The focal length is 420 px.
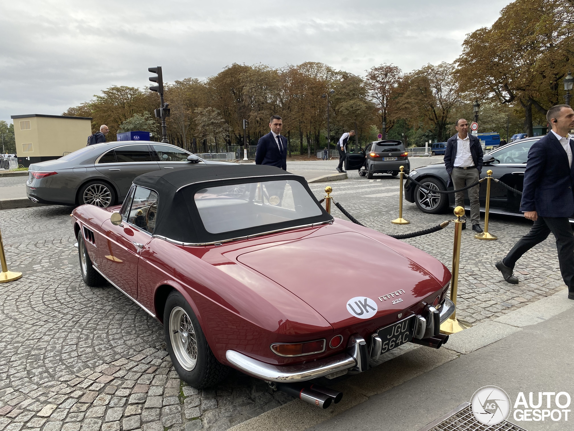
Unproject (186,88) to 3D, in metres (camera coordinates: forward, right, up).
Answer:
(61.50, -14.78, 18.65)

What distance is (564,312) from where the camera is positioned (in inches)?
151

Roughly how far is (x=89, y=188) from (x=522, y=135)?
43055 millimetres

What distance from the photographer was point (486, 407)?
2.47 metres

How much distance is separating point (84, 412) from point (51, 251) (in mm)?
4587

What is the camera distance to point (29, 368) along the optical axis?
3084 mm

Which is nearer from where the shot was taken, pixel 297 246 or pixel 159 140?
pixel 297 246

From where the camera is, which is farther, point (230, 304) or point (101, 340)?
point (101, 340)

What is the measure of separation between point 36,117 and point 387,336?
30.9 metres

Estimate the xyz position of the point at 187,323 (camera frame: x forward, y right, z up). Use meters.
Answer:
(2.76, -0.66, -0.71)

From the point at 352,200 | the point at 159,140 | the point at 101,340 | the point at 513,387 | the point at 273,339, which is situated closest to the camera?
the point at 273,339

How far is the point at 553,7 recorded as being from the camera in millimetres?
26047

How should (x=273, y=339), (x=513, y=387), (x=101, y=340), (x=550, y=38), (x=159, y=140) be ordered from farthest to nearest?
(x=159, y=140) > (x=550, y=38) > (x=101, y=340) > (x=513, y=387) > (x=273, y=339)

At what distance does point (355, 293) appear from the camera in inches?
94.5

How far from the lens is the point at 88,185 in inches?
357

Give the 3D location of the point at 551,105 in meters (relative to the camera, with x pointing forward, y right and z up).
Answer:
(30.45, 19.30, 8.01)

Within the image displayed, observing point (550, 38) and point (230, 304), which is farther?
point (550, 38)

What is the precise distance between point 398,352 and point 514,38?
31.8m

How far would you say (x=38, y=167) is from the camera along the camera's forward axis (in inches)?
355

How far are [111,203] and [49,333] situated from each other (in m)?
6.05

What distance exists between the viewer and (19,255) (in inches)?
247

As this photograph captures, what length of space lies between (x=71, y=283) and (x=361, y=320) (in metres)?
4.07

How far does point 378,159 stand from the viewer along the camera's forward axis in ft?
56.3
